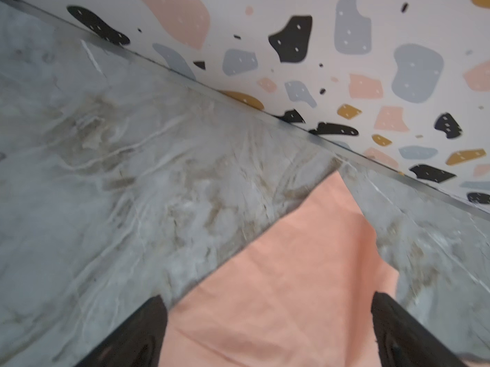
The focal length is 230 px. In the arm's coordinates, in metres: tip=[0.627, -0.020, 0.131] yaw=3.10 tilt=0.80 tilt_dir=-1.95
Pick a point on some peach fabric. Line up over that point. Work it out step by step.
Peach fabric: pixel (277, 314)
Spot straight below the gripper: (223, 279)
Error right in the image: about 0.049 m
Error up in the image: about -0.030 m
Image right, in the arm's axes = (cos(yaw), sin(yaw)) = (cos(3.10), sin(3.10)) = (-0.999, 0.042)
Image up, in the arm's axes = (-sin(yaw), cos(yaw)) = (-0.042, -0.999)
Move = error right * image right + error up * image up = 0.049 * (-0.999, 0.042) + (-0.030) * (-0.042, -0.999) = (-0.048, 0.032) m
Target = tip + move = (0.627, -0.020) + (-0.048, 0.032) = (0.579, 0.012) m
Distance to move = sqrt((-0.048)^2 + 0.032^2) = 0.058 m
Lined up before the move (within 0.02 m)? 0.058 >= 0.02, so no
